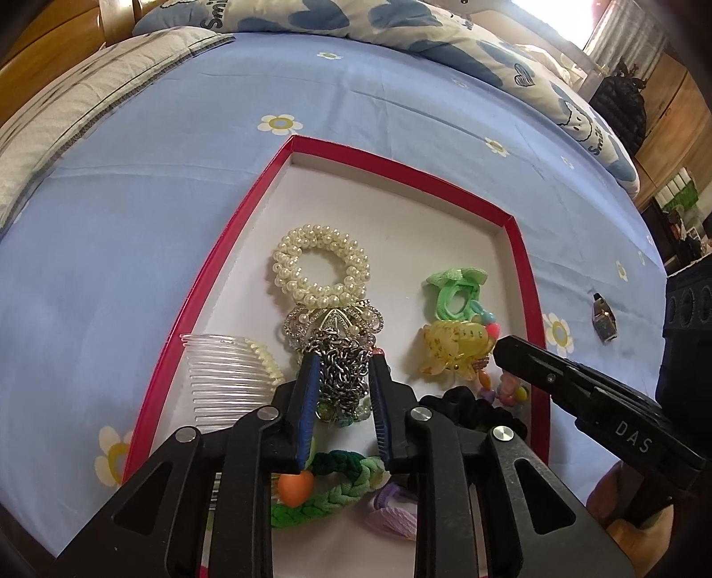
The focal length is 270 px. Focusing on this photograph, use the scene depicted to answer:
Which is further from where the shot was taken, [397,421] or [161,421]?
[161,421]

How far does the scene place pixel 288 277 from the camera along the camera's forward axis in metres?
0.149

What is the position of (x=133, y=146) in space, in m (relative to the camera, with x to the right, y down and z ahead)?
(-0.216, -0.151, 0.191)

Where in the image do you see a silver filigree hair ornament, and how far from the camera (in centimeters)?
(331,322), 14.1 centimeters

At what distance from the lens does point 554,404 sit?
15.8 cm

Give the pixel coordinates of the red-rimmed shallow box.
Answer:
(518, 248)

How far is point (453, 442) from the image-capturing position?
0.207 ft

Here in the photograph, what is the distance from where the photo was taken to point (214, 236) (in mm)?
164

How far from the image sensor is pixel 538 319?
0.161 metres

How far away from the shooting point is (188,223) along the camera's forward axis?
164 mm

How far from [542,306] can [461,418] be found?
0.500ft

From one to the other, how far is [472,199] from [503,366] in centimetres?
15.2

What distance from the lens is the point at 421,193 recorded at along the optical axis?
0.221 m

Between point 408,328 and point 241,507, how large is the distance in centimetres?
13.8

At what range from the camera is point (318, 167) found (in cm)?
21.4

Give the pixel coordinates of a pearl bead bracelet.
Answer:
[321, 269]

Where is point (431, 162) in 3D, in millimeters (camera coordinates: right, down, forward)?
(95, -140, 261)

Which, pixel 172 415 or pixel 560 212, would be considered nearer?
pixel 172 415

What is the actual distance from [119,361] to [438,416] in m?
0.158

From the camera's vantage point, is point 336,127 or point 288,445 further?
point 336,127

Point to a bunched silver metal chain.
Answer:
(342, 369)
